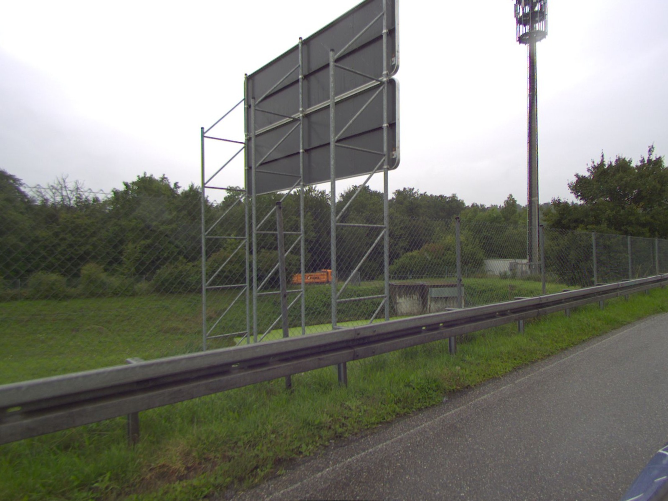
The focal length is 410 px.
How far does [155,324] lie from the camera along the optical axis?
116 ft

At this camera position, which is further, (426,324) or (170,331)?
(426,324)

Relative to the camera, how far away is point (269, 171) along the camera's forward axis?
28.3 ft

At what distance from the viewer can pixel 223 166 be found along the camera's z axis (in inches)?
345

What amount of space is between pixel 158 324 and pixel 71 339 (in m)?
6.43

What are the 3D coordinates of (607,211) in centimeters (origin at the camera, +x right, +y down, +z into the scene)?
(1515, -211, 2277)

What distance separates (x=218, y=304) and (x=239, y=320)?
2.93m

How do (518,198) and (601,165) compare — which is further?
(518,198)

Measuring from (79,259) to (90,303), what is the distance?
2024cm

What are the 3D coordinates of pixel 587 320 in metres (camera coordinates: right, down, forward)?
(4.76, 1.27, 7.75)

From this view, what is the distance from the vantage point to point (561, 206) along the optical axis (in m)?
24.1

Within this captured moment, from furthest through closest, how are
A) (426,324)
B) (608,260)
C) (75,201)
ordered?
(75,201) → (426,324) → (608,260)

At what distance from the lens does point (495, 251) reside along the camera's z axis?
67.2 m

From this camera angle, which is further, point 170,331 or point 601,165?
point 170,331

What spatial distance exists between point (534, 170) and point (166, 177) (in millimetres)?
59992

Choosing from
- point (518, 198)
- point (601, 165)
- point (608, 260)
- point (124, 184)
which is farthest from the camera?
point (518, 198)

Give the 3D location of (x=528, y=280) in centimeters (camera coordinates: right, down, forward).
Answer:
(2473, 365, 5252)

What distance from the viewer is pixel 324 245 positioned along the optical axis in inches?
3103

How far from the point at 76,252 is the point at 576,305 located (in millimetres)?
56165

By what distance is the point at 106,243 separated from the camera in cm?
5900

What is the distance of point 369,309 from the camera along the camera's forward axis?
45817 mm

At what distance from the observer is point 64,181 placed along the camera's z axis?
59445 millimetres

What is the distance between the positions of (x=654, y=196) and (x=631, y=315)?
18228mm
